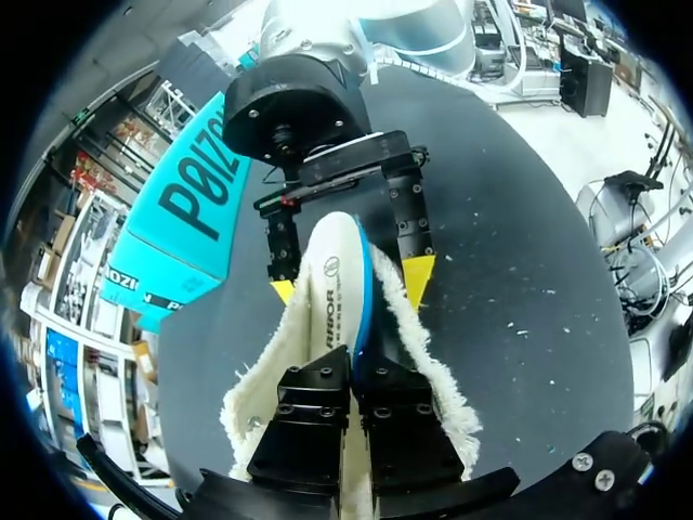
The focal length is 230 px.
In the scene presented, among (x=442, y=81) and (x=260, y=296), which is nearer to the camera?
(x=260, y=296)

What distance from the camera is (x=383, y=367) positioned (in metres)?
0.087

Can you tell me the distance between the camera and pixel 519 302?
0.124m

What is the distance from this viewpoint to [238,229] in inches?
11.92

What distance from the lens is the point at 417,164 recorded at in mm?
117

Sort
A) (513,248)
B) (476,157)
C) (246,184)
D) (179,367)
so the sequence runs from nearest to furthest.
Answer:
(513,248), (476,157), (179,367), (246,184)

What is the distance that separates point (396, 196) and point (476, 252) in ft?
0.250

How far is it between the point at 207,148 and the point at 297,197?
26.5 centimetres

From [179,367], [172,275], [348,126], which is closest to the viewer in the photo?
[348,126]

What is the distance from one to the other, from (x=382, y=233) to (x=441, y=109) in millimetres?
195

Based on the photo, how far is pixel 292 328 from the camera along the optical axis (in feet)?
0.394

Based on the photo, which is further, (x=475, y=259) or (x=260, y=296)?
(x=260, y=296)

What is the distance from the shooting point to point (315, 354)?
0.402 ft

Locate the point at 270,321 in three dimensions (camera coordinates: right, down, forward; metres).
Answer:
(-0.081, 0.054, 0.210)

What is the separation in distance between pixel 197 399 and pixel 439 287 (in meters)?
0.323

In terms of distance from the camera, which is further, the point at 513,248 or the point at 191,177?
the point at 191,177

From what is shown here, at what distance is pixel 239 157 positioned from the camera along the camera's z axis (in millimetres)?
353

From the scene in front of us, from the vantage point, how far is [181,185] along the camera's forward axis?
0.223m

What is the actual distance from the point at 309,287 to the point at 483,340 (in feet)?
0.384

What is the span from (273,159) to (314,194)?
3.9 centimetres

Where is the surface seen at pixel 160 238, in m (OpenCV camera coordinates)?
(-0.213, -0.030, 0.187)

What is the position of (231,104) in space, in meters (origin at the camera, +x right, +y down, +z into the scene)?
(-0.058, -0.078, 0.078)

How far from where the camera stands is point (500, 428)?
0.096 meters
